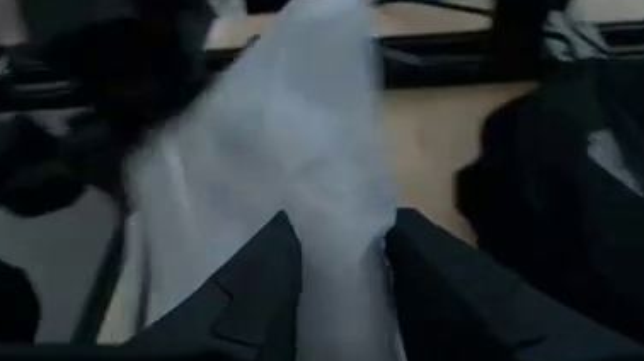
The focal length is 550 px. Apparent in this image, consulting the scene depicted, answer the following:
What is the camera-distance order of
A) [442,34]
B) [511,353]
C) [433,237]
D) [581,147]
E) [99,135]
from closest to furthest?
[511,353] < [433,237] < [99,135] < [581,147] < [442,34]

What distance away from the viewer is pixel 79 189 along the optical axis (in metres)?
0.276

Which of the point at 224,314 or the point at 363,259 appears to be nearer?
the point at 224,314

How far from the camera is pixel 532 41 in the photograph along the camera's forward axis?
0.537 metres

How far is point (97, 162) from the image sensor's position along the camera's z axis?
24.4 cm

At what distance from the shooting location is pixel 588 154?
0.348m

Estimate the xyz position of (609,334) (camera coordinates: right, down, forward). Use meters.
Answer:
(0.031, 0.017, 0.064)

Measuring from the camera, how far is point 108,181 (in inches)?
9.77

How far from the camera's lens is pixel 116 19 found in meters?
0.209

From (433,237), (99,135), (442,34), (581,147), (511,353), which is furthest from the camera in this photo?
(442,34)

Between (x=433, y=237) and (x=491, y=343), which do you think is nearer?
(x=491, y=343)

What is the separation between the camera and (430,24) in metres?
0.644

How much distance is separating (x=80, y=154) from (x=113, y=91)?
32 millimetres

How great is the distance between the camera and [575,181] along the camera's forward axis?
0.337m

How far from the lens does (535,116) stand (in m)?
0.375

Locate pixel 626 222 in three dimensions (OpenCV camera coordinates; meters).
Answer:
(0.172, 0.023, 0.324)

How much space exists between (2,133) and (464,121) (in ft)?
1.332

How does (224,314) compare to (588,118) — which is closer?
(224,314)

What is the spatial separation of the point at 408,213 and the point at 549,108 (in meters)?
0.309

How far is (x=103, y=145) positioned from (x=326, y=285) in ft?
0.550

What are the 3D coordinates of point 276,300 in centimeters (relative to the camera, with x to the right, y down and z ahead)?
(-0.6, 1.5, 7.1)

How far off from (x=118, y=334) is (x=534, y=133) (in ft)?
1.057

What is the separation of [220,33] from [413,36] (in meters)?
0.237
